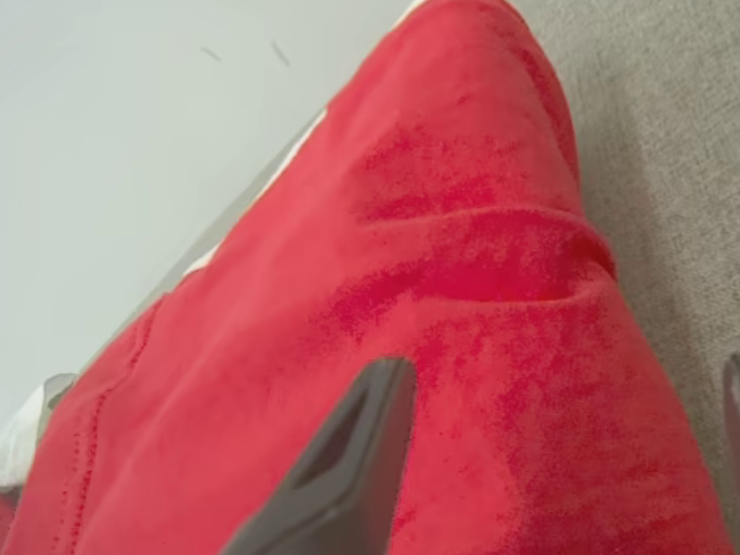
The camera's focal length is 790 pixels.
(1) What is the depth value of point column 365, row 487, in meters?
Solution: 0.086 m
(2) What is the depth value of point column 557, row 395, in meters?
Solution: 0.119 m
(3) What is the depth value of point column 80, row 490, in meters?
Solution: 0.201 m
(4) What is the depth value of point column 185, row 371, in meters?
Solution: 0.184 m
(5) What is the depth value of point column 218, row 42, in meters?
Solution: 0.589 m
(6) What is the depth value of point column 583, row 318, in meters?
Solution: 0.125 m
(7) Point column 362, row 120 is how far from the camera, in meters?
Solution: 0.177 m
